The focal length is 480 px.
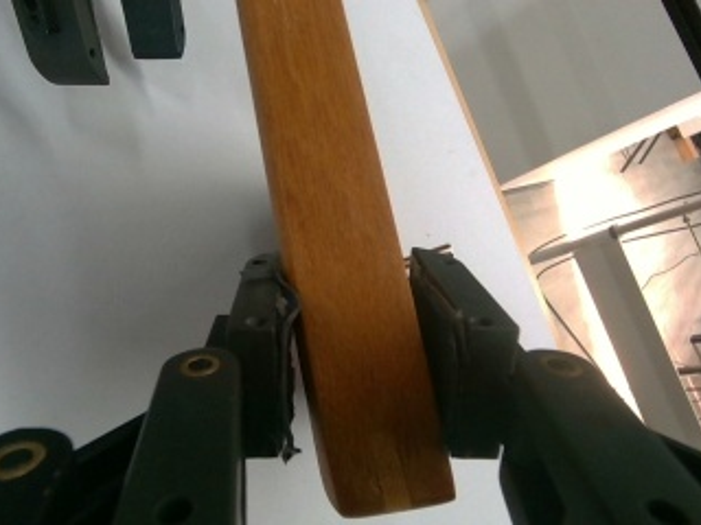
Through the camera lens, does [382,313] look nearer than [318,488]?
Yes

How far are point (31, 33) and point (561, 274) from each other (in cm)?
242.3

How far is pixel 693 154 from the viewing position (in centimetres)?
481.6

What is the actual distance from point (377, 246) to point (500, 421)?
37 mm

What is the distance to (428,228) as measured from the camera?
1.129ft

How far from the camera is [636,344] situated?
5.060 ft

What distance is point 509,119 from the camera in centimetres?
172.5

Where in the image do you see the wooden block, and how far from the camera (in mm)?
[345, 285], 90 mm

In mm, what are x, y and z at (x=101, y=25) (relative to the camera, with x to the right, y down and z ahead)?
(-113, -108, 205)

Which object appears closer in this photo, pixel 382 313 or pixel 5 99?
pixel 382 313

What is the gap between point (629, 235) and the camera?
1.707m

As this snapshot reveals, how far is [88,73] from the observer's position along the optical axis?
147 mm

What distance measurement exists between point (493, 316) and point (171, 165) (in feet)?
0.572

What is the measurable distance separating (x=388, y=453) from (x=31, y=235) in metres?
0.148

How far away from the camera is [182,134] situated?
0.719 ft

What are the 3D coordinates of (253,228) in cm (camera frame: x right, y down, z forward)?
(-4.8, -1.7, 23.2)

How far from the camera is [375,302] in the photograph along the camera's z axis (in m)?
0.090

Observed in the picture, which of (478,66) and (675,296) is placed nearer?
(478,66)
